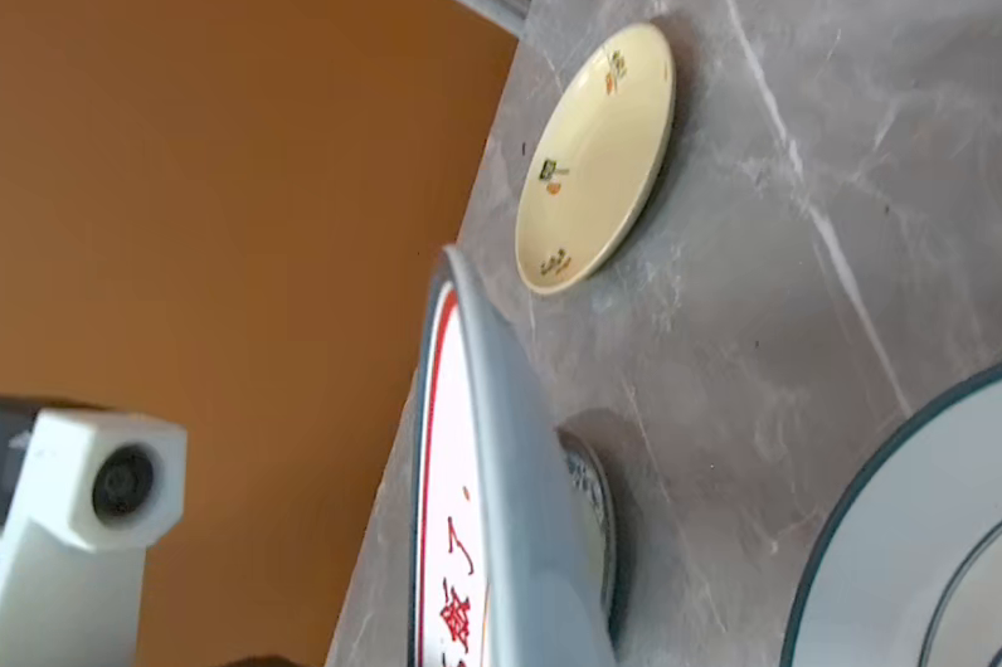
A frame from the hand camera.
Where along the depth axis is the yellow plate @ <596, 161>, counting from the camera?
Estimated at 512 millimetres.
